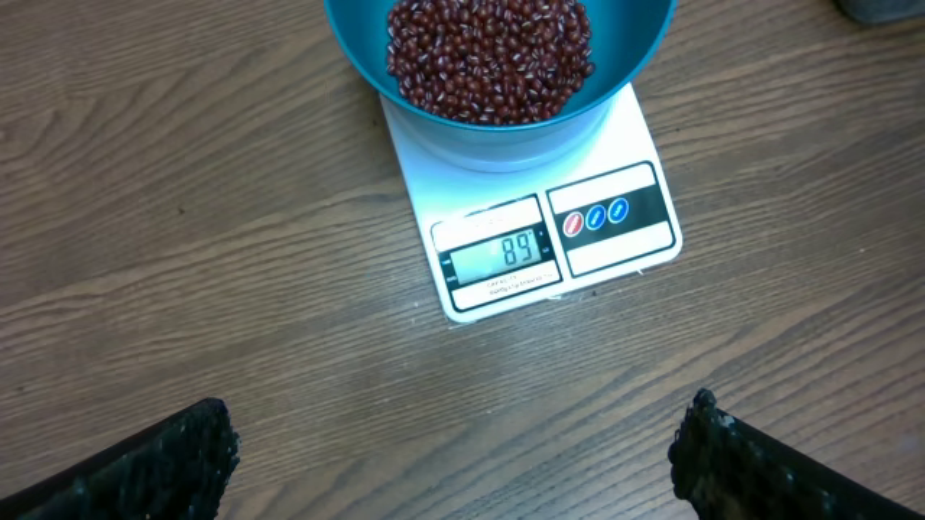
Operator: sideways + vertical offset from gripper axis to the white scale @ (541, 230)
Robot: Right 46 mm, down 36 mm.
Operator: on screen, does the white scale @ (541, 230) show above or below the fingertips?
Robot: Above.
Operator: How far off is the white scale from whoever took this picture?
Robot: 282 mm.
